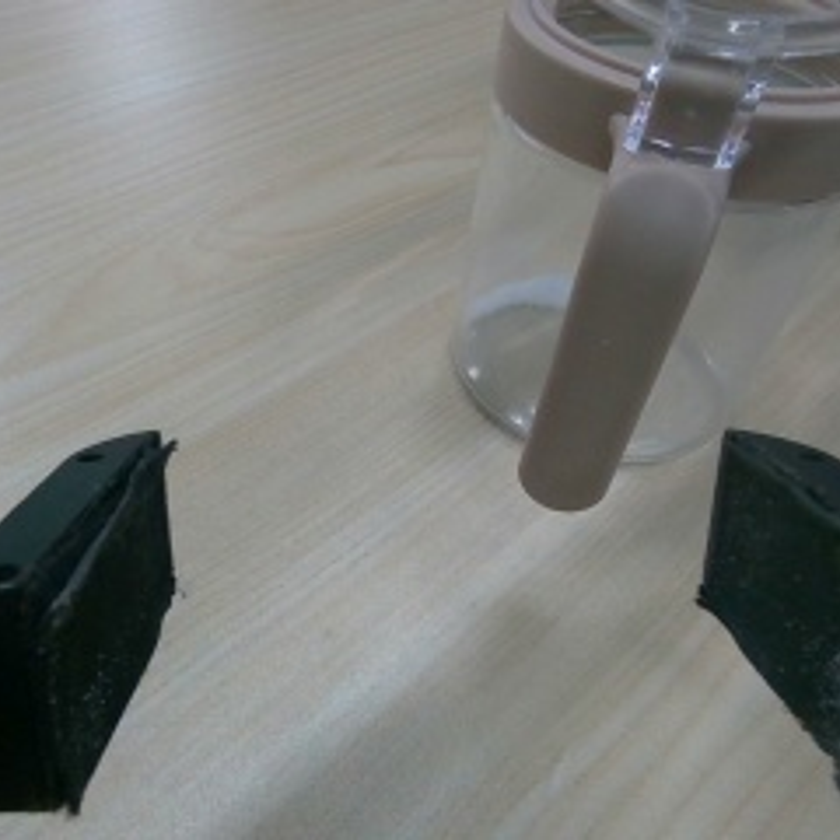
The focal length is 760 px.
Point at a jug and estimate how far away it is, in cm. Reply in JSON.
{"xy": [701, 117], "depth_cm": 11.3}
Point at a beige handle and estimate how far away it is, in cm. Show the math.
Position in the image: (659, 211)
Edge pixels: (567, 316), (667, 347)
Size in pixels = √((667 - 567)² + (347 - 316)²) = 105 px
Real size ≈ 1.7 cm
Depth = focal length · real size / size in pixels = 760 · 1.7 / 105 = 12.3 cm
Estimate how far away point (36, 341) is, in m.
0.210
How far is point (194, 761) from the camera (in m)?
0.138
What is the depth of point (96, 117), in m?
0.301
